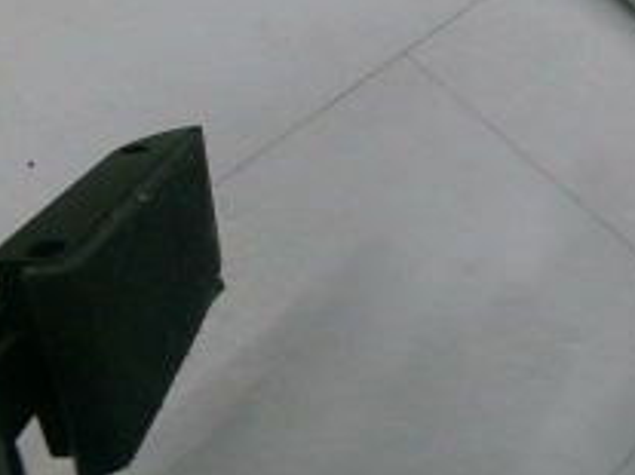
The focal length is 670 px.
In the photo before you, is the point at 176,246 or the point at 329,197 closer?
the point at 176,246

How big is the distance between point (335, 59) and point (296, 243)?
0.047 meters

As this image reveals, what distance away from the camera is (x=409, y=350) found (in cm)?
12.1

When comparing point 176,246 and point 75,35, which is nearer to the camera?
point 176,246

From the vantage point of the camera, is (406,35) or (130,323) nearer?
(130,323)

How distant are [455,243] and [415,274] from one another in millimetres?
10

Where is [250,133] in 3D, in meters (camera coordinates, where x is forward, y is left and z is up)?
(0.148, 0.014, 0.023)

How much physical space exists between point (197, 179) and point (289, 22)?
0.076m

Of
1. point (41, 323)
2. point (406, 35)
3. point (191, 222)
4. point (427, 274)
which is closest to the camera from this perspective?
point (41, 323)

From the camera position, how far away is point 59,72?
163mm

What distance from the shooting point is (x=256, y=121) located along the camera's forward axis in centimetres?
14.9

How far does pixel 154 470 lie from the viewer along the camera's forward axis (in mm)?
118

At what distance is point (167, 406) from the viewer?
123 millimetres

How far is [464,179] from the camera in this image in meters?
0.135

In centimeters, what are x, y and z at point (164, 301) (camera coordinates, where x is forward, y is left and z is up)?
(8.9, 1.9, -0.8)

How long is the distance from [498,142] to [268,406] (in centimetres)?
7.1

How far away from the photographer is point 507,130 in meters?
0.139

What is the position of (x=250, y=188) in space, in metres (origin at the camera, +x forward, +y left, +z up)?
(0.142, 0.013, 0.010)

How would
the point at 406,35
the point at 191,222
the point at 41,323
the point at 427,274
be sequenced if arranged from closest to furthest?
1. the point at 41,323
2. the point at 191,222
3. the point at 427,274
4. the point at 406,35

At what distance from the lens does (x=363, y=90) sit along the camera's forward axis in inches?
5.87

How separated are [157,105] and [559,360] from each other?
0.334ft

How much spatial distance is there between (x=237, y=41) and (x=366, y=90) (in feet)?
0.112

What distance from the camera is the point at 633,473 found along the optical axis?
105mm
